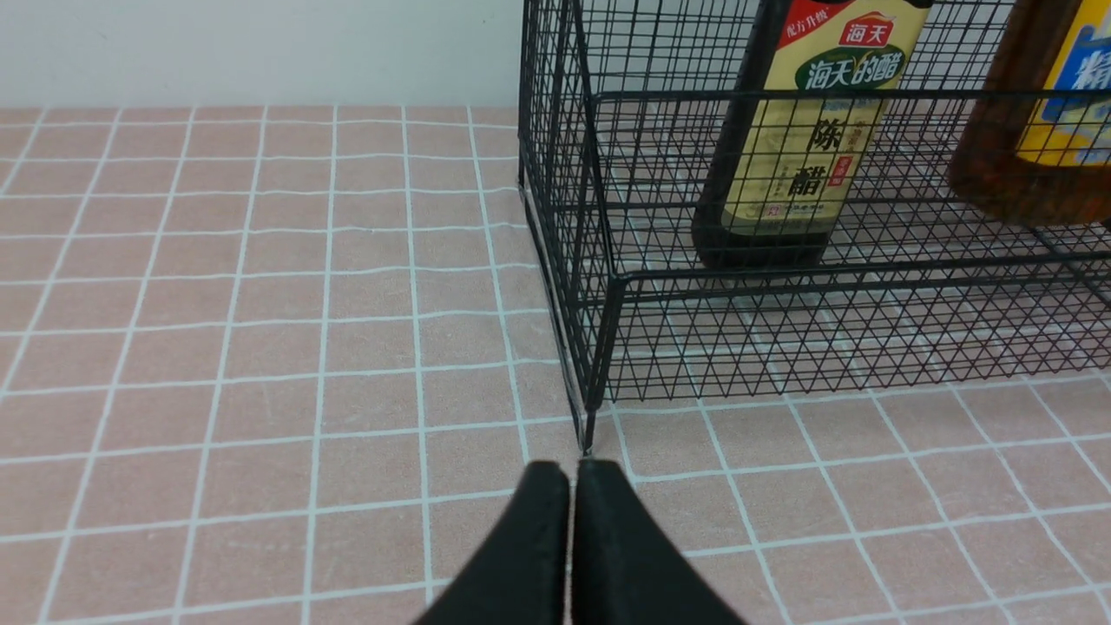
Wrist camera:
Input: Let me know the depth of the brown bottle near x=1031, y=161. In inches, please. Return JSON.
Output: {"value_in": 15.9}
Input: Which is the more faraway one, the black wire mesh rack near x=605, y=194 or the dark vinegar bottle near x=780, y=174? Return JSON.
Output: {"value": "black wire mesh rack"}
